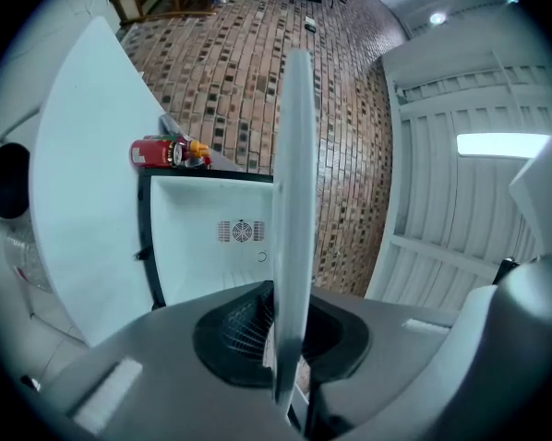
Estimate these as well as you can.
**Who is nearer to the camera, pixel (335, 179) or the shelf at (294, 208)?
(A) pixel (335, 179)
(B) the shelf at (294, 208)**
(B)

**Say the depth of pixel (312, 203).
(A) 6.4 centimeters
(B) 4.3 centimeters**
(A)

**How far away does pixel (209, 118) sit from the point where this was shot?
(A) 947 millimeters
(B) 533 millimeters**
(B)

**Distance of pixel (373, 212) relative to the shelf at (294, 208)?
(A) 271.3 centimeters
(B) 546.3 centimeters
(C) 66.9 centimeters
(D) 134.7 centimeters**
(D)

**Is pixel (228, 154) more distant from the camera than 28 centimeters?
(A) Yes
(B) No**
(A)

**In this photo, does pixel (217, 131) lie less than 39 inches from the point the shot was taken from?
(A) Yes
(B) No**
(A)

